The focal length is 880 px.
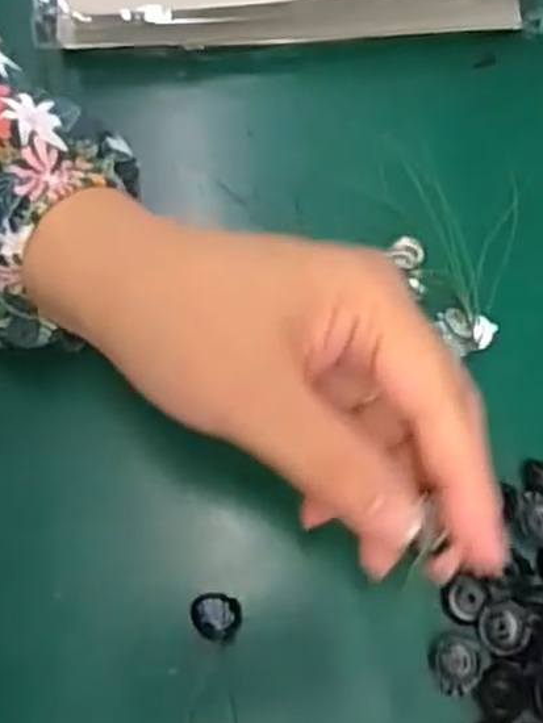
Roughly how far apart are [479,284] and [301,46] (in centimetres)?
12.3

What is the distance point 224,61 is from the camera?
354mm

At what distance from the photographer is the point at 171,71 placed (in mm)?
358

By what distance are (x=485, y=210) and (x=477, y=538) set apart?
0.469 feet

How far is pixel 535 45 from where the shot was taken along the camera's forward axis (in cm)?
35.9

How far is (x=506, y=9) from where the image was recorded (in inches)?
13.30

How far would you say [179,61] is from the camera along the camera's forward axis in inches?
13.96

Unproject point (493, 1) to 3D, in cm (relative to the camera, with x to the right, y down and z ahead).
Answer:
(8.7, -14.1, 33.2)

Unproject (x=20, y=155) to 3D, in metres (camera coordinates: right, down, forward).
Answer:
(-0.072, -0.059, 0.250)

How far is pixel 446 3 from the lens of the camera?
1.086 ft

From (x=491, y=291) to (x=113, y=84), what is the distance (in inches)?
7.01

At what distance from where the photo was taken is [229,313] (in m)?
0.22

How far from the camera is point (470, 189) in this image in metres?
0.32

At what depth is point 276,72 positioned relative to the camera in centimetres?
35.6

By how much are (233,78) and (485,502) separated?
21.8cm

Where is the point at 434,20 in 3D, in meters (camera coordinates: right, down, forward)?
(0.065, -0.136, 0.338)

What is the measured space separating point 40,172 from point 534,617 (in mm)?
207

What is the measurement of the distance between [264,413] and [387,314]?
0.130 ft
